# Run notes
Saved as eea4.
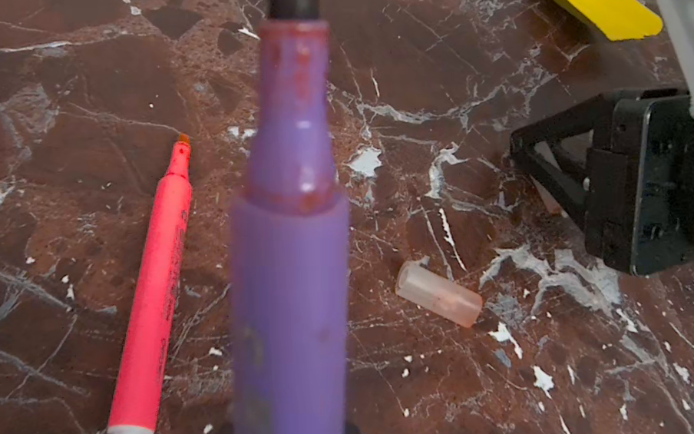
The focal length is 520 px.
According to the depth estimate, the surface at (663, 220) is 222mm from the camera.
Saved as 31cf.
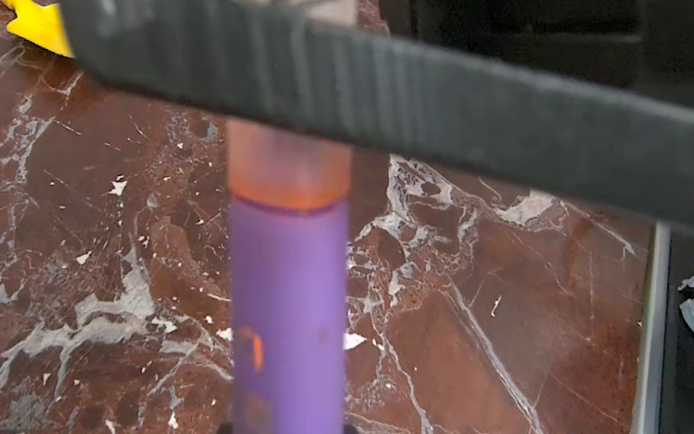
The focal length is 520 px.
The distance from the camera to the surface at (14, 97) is 319mm.
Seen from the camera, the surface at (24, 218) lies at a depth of 273mm.
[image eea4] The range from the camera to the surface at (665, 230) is 224mm.
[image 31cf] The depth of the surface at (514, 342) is 321mm.
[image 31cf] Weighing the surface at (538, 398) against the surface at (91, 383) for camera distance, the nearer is the surface at (91, 383).
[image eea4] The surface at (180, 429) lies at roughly 190mm from the camera.
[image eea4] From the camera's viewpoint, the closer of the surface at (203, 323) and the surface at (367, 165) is the surface at (203, 323).
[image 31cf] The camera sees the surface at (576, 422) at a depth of 303mm.
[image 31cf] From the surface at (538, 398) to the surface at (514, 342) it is 29mm.
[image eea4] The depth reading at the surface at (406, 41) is 328mm.
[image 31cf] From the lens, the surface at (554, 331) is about 335mm away.
